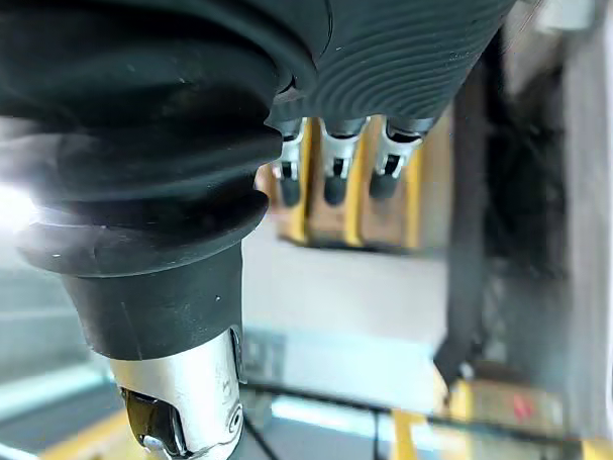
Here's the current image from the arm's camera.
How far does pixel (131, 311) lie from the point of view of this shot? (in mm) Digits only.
61
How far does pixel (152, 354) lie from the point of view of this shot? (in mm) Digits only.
67
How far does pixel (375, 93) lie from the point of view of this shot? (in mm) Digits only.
80
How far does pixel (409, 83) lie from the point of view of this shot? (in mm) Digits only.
77
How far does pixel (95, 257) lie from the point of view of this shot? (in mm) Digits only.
50
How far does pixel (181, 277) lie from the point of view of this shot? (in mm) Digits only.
61
